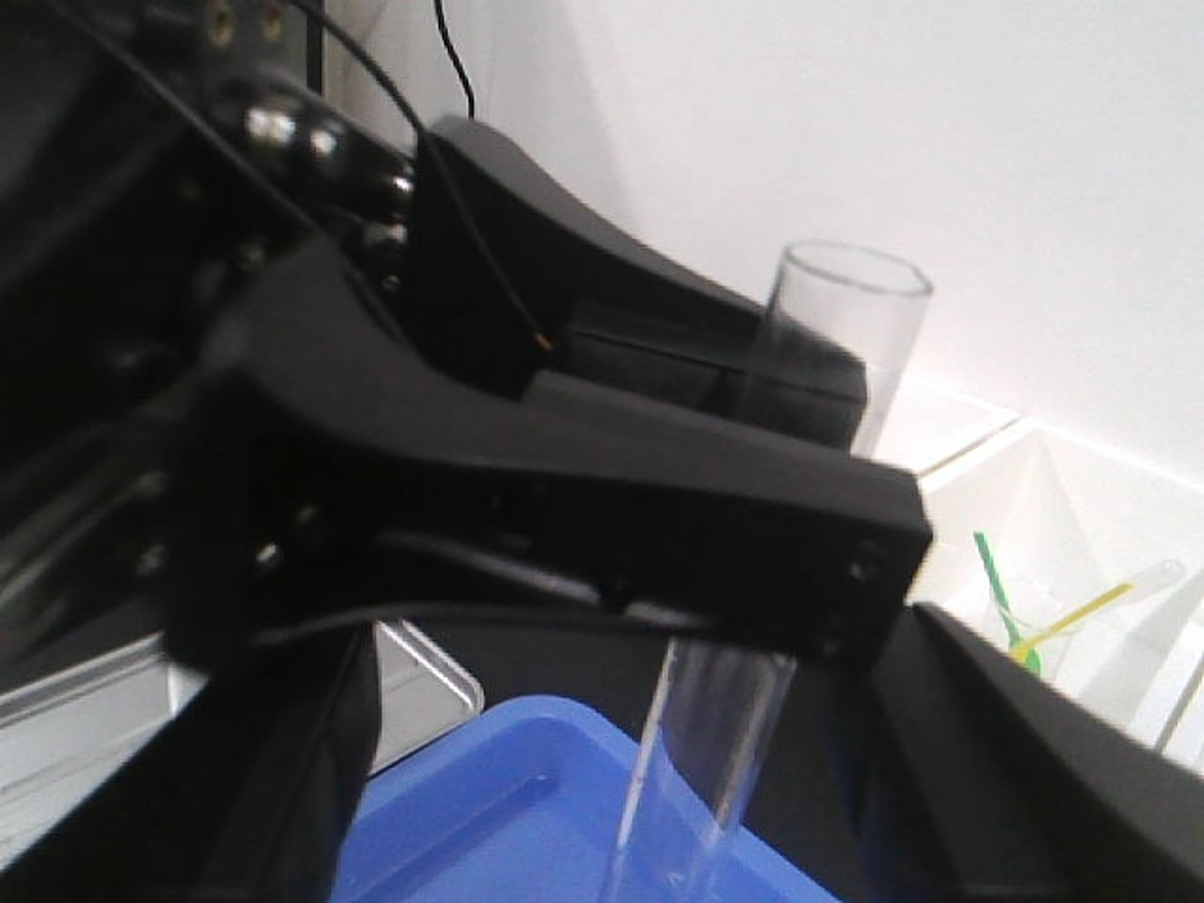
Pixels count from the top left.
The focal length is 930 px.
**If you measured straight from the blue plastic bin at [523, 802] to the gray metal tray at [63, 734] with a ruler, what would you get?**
211 mm

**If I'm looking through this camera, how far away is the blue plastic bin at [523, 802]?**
425 mm

